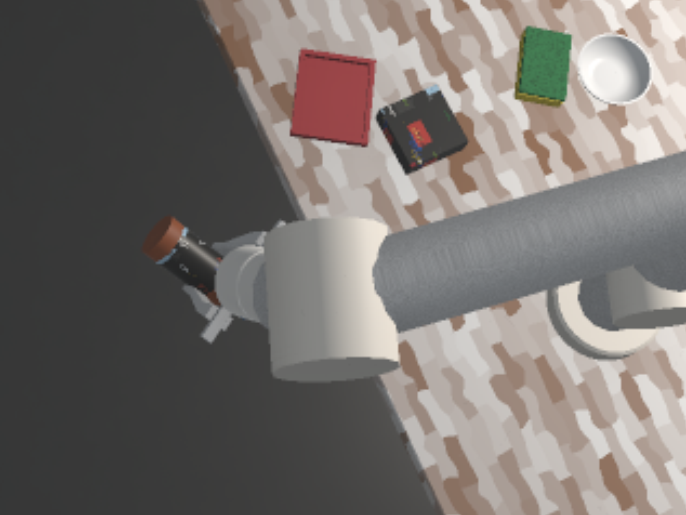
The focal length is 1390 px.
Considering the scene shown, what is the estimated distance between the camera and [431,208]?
1660 millimetres

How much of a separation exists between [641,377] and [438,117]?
38.4cm

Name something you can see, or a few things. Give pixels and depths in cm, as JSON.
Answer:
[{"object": "bowl", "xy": [615, 70], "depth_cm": 174.4}, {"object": "bottle", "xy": [185, 256], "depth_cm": 133.8}, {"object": "tray", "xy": [334, 98], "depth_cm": 167.4}, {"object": "sponge", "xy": [544, 65], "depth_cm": 170.4}]

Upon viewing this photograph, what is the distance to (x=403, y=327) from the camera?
3.641 feet

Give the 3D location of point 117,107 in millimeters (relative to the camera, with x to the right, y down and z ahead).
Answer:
(-375, -250, 2293)

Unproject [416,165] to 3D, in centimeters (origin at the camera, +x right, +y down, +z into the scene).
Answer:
(8.7, -10.8, 164.1)

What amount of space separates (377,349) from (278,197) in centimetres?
124.4

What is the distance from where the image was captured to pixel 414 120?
1654 mm

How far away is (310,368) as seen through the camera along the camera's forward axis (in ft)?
3.59

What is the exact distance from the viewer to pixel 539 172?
1695mm

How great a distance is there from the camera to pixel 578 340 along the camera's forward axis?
161.1 cm

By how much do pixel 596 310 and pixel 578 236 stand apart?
49.9 centimetres

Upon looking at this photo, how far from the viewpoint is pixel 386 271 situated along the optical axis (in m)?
1.09

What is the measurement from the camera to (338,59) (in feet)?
5.52

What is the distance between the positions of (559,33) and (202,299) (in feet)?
2.15
